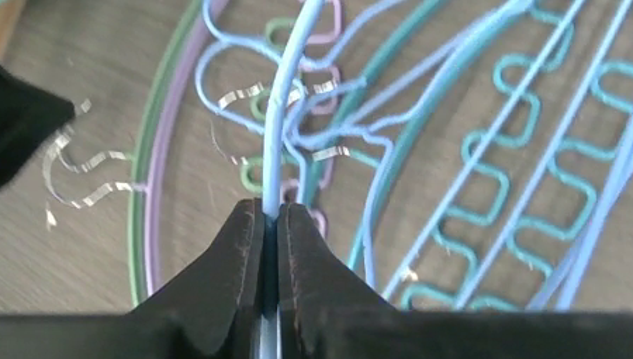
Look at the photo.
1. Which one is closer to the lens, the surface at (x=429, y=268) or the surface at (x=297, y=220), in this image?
The surface at (x=297, y=220).
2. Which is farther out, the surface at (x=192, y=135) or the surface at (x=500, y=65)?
The surface at (x=192, y=135).
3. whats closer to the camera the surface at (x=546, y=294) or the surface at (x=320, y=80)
The surface at (x=546, y=294).
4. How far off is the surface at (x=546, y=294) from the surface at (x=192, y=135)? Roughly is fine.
25 centimeters.
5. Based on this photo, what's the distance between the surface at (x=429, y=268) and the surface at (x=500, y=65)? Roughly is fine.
12 centimeters.
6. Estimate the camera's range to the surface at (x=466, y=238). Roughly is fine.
36 centimeters.
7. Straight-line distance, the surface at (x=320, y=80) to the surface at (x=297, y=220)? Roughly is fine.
28 centimeters.
